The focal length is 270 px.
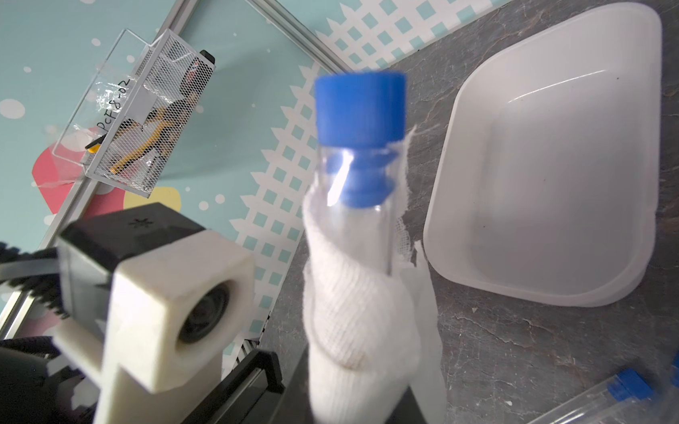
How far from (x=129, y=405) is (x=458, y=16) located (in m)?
0.655

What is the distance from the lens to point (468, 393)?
25.9cm

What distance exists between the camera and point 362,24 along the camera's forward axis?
0.618m

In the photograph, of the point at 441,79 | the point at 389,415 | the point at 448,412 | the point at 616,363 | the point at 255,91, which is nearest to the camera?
the point at 389,415

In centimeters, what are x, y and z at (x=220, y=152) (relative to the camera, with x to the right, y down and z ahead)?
(-27.8, -13.2, 63.2)

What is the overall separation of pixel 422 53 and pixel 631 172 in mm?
434

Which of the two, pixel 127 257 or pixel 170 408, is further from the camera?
pixel 170 408

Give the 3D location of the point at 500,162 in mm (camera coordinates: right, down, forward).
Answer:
(192, -56, 316)

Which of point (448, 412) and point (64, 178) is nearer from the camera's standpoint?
point (448, 412)

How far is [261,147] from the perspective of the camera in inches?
26.86

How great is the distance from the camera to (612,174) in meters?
0.230

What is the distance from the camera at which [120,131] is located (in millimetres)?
415

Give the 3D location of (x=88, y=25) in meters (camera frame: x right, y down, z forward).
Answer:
(-0.466, -0.324, 0.501)

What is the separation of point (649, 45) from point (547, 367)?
9.48 inches

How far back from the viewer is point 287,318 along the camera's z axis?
57.9 centimetres

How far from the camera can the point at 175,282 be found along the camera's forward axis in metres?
0.070

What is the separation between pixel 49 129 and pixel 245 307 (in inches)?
25.25

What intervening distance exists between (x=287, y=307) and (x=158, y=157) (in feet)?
1.193

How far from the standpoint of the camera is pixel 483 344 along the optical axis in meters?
0.264

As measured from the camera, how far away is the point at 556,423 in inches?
8.06

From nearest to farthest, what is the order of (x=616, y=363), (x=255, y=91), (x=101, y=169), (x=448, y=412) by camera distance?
(x=616, y=363), (x=448, y=412), (x=101, y=169), (x=255, y=91)

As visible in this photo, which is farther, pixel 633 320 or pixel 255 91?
pixel 255 91

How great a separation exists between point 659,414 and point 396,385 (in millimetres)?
233
